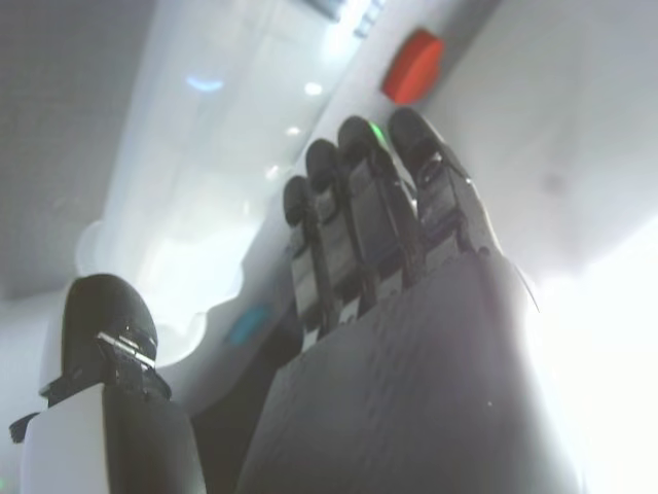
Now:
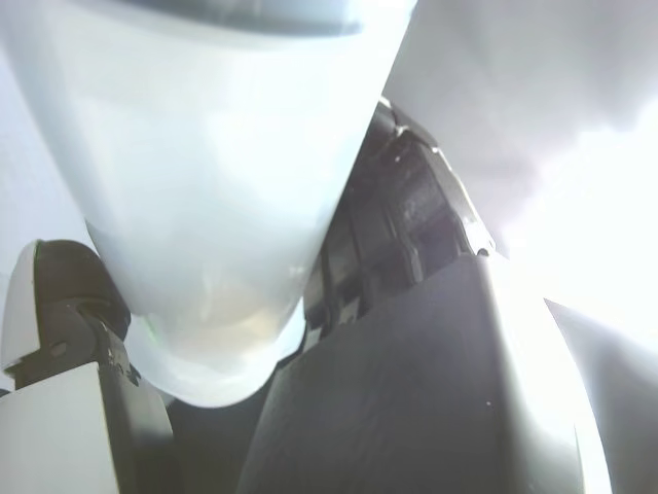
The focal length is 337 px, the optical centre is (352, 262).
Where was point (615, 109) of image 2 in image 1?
[576, 271]
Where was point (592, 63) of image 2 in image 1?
[558, 232]
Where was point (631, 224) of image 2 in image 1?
[591, 375]
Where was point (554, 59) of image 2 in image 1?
[528, 223]
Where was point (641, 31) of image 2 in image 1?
[596, 216]
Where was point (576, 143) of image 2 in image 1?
[543, 293]
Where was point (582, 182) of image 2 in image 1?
[548, 328]
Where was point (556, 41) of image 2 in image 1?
[531, 210]
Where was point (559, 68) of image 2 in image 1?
[532, 230]
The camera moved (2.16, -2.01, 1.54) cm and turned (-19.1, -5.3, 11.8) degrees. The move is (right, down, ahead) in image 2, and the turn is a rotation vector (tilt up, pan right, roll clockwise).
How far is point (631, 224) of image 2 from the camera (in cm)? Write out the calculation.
Match in image 1: (591, 375)
Lens distortion: small
With the camera's turn undone = (591, 375) rotated by (19.1, 5.3, -11.8) degrees = (640, 207)
Parallax in y = 207 - 224 = -17 px
Pixels from centre = 207 - 262 = -55 px
Depth = (focal length * move down - pixels from centre * move ahead) / parallax = (337 * (-2.01) - (-55) * 1.54) / (-17) = (-677.37 - (-84.7)) / (-17) = -592.67 / (-17) = 34.9 cm
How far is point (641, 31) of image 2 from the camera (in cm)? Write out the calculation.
Match in image 1: (596, 216)
Lens distortion: too large to triangulate
Depth by eye ≈ 27.2 cm
